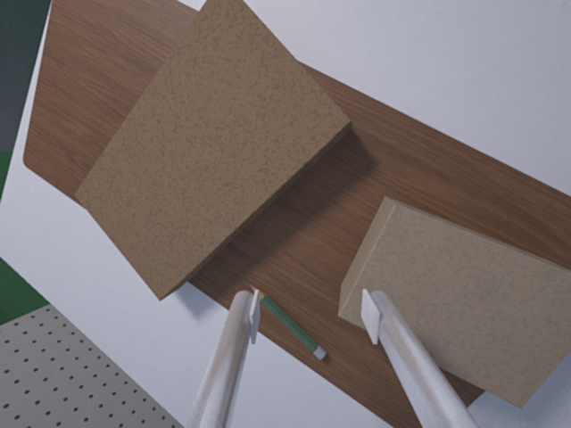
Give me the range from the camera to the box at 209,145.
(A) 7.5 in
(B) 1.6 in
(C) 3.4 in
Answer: (A) 7.5 in
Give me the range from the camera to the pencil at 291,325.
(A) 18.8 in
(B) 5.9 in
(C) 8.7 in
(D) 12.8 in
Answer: (C) 8.7 in
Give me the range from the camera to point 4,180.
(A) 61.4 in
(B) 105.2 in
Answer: (A) 61.4 in
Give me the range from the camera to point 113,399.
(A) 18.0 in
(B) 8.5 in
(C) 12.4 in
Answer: (A) 18.0 in
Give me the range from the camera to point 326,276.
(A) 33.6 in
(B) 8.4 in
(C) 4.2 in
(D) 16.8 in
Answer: (B) 8.4 in
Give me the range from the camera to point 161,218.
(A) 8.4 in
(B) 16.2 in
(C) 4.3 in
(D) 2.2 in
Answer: (A) 8.4 in
